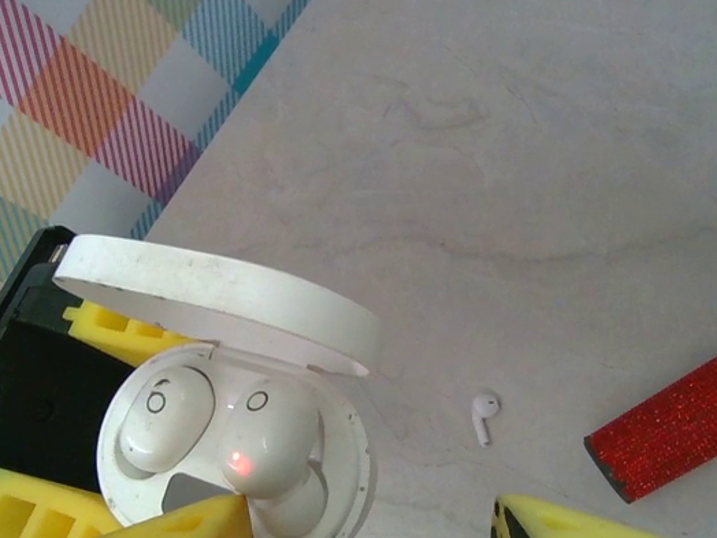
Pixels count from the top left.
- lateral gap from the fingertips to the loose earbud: right by 7cm
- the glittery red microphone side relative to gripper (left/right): right
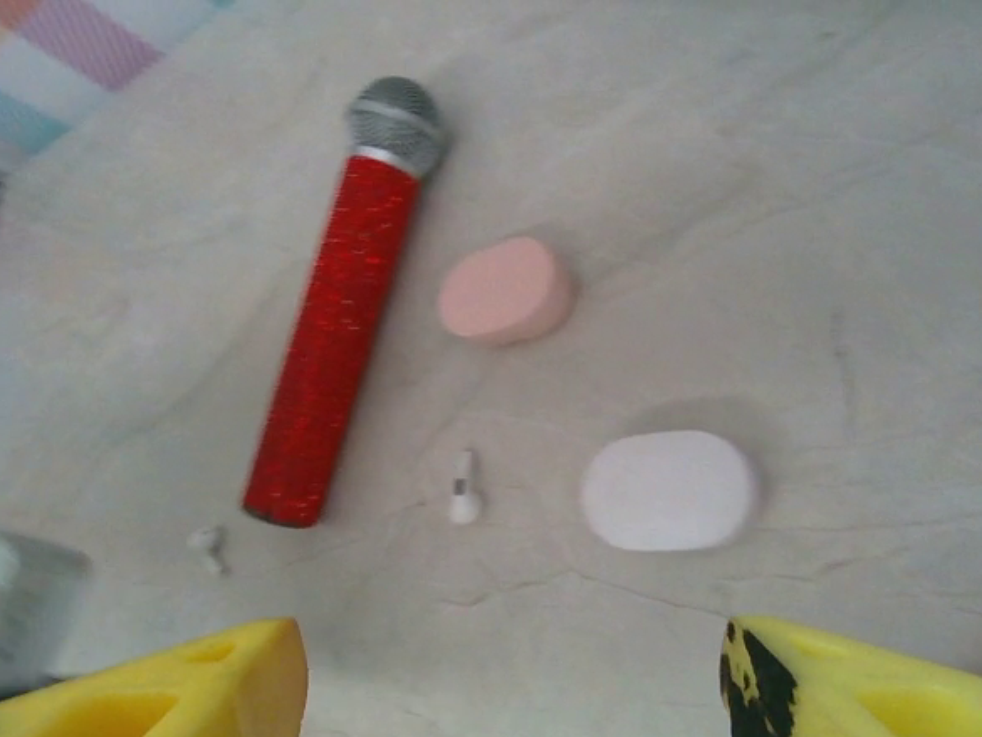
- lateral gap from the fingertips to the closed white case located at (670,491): right by 5cm
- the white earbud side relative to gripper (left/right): left
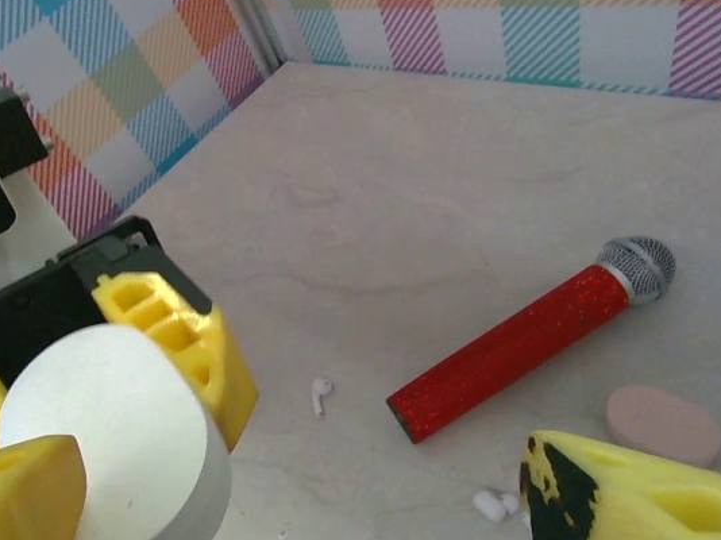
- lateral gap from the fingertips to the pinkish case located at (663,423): right by 22cm
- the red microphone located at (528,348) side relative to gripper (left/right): right
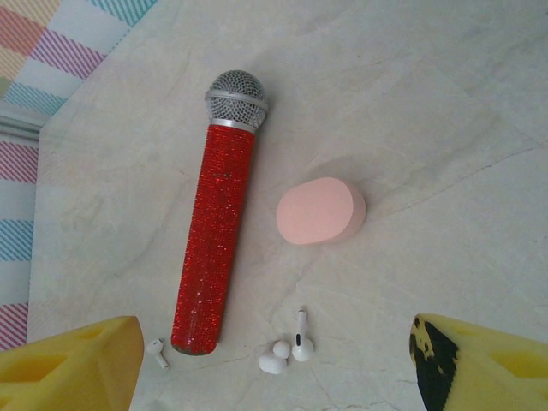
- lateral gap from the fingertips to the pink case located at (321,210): right by 3cm
